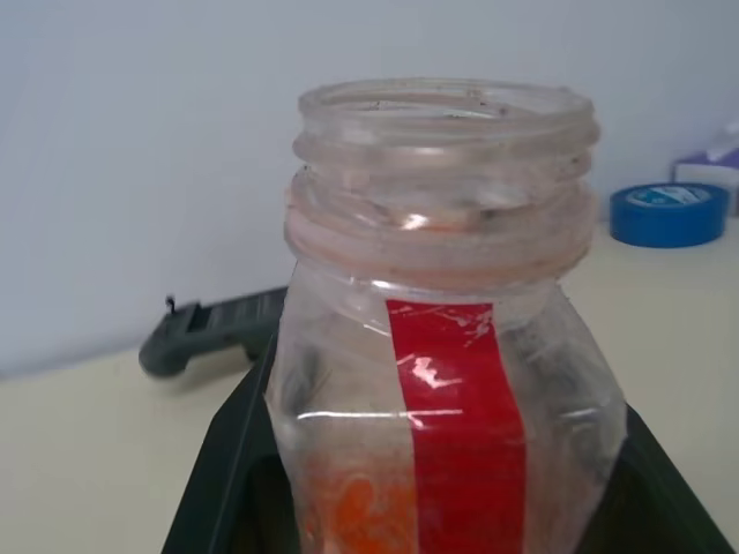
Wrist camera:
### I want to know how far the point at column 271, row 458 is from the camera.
Around 6.2 cm.

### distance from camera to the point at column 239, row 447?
Around 6.2 cm.

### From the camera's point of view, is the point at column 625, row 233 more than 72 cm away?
Nope.

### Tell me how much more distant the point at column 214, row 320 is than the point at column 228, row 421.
Around 38.9 cm.

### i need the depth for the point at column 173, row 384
Around 45.4 cm.

